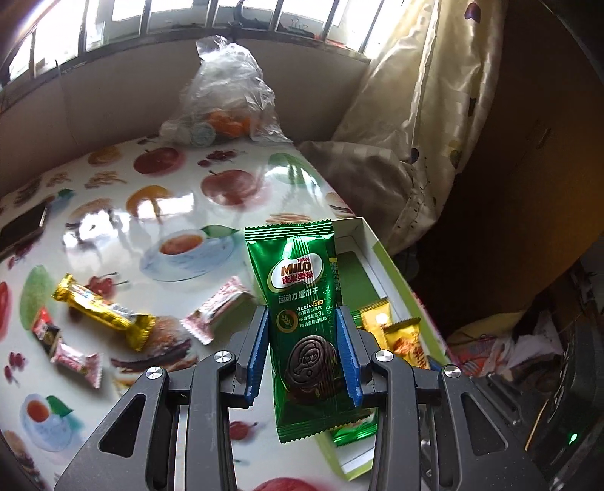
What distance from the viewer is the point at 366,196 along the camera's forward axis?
0.560 meters

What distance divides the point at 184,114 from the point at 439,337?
517 mm

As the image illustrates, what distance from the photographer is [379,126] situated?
56.6cm

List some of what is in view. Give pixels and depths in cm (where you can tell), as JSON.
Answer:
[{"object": "clear plastic bag", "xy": [226, 98]}, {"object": "green Milo biscuit packet", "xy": [302, 302], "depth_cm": 11.7}, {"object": "small red-black packet", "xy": [45, 328]}, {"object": "gold bar", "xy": [101, 309]}, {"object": "fruit-print table", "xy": [181, 211], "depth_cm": 26.5}, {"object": "dark phone", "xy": [20, 226]}]

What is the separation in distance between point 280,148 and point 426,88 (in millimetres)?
385

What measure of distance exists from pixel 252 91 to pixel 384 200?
41.0 cm

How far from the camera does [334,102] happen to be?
54.7 cm

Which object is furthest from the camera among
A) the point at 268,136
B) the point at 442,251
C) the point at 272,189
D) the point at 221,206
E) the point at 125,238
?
the point at 442,251

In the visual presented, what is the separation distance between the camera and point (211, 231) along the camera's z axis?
0.850 feet

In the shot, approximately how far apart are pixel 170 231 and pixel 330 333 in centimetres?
22.4

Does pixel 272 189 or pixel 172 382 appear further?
pixel 272 189

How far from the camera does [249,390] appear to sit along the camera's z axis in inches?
2.68

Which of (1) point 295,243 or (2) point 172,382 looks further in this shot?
(1) point 295,243

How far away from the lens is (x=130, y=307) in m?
0.181

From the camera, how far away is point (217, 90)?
0.930 ft

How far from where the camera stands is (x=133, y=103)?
11.82 inches

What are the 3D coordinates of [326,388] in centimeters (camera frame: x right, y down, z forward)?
(1.4, 7.0, 10.6)

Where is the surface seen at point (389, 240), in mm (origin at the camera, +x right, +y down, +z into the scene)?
(228, -33, 562)
